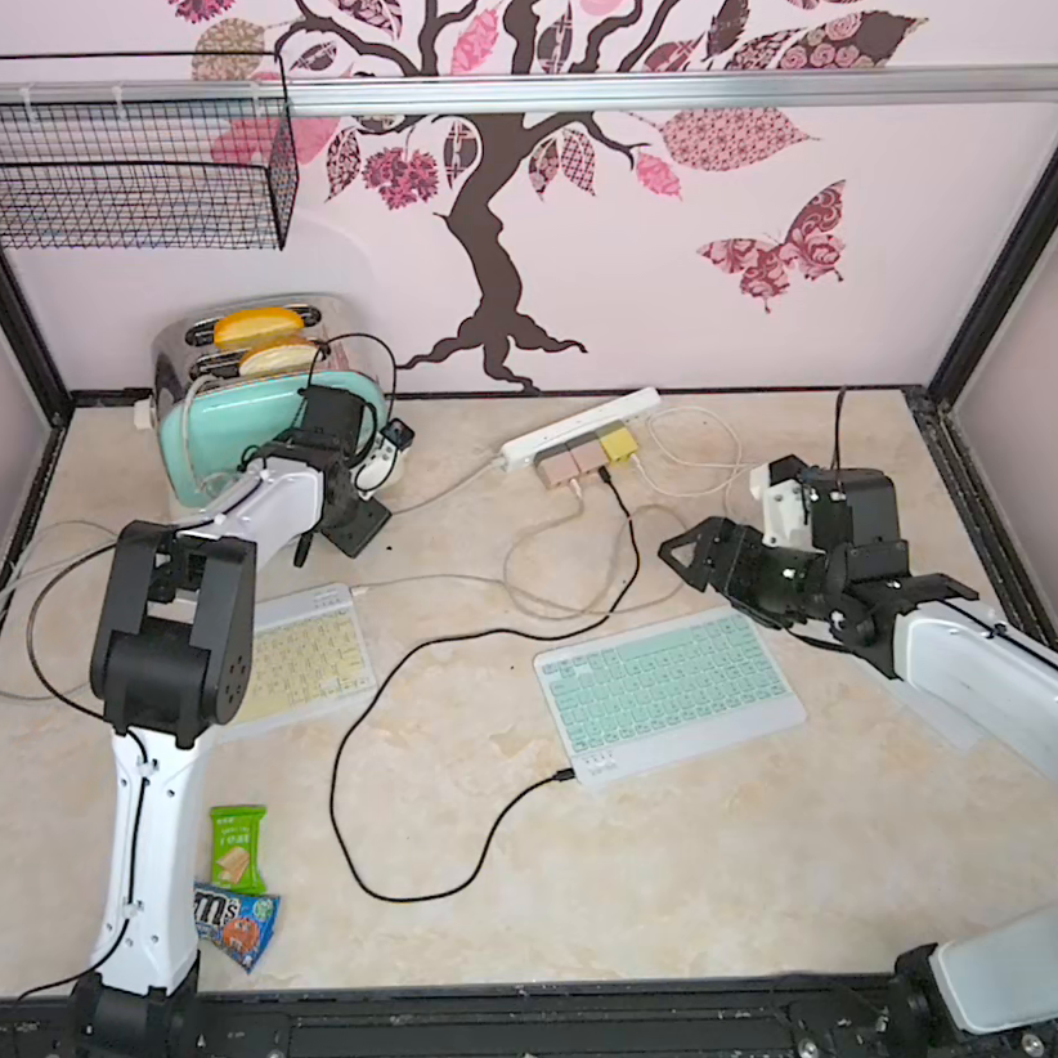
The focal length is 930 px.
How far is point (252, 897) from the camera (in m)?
0.822
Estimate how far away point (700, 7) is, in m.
0.896
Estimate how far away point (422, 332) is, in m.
1.216
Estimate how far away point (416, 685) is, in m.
0.974
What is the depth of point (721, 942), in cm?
81.4
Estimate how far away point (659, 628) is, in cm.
100.9
